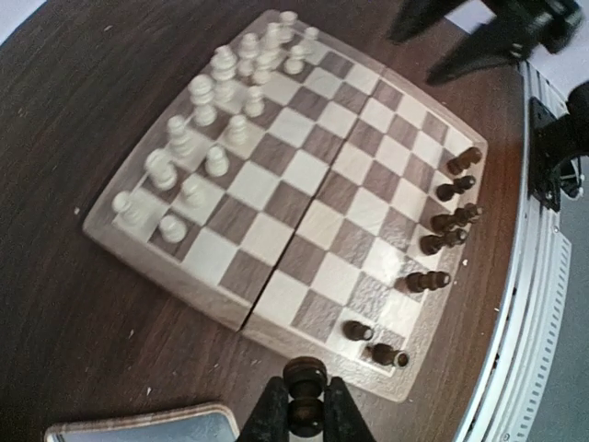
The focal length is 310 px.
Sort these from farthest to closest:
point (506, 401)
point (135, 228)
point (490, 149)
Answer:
point (490, 149), point (506, 401), point (135, 228)

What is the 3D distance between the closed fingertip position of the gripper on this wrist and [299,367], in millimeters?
8

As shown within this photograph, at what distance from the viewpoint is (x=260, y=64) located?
23.0cm

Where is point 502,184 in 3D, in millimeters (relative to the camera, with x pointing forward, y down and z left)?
(324, -55, -246)

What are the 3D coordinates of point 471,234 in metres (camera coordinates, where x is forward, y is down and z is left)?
(0.295, 0.005, -0.179)

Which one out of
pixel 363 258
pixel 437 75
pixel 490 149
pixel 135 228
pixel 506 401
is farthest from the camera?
pixel 490 149

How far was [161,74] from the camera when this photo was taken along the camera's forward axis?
261 mm

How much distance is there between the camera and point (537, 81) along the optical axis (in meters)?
0.416

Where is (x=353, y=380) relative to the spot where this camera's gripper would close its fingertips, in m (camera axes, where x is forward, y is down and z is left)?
(0.118, 0.060, -0.037)

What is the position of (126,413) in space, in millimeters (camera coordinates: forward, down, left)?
(190, 146, 140)

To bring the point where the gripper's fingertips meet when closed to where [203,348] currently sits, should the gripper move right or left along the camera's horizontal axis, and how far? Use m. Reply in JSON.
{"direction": "left", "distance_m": 0.077}

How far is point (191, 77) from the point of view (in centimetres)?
26.6

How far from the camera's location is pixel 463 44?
0.137 meters

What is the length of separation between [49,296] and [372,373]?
10.65 inches

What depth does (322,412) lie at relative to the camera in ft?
0.279

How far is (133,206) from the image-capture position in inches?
7.59

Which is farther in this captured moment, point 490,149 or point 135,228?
point 490,149

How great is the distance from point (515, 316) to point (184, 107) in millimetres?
399

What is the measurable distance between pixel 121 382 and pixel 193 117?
0.221m

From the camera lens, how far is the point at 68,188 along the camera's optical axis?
0.218m

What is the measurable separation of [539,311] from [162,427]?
41.3 cm

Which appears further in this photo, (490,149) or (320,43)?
(490,149)

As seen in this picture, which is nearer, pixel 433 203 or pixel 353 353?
pixel 353 353

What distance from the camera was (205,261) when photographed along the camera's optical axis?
208 millimetres

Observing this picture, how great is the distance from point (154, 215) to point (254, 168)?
83 millimetres

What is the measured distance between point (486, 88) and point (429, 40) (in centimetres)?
10.8

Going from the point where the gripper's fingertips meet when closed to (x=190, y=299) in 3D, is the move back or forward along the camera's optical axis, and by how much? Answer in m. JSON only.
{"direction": "forward", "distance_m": 0.107}
